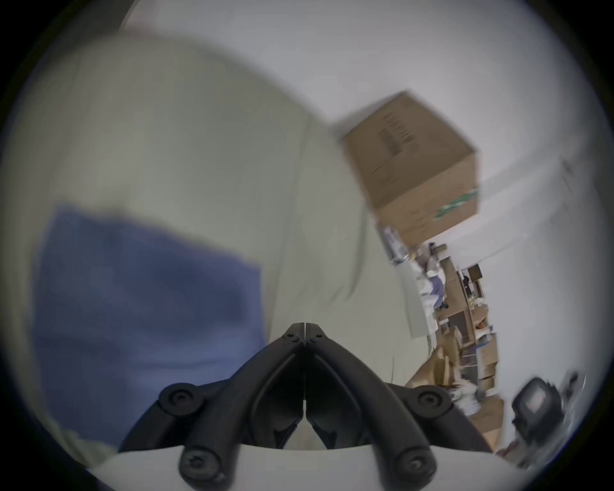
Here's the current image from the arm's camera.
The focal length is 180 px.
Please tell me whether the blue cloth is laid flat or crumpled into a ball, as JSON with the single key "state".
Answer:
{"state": "laid flat"}
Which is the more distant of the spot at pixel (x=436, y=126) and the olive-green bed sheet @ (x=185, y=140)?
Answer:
The spot at pixel (x=436, y=126), by depth.
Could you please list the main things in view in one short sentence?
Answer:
A blue cloth, a pale greenish sheet-like surface, cardboard boxes, a black gripper and some clutter in the background are in view.
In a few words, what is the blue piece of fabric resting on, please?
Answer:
A pale greenish, sheet-like surface
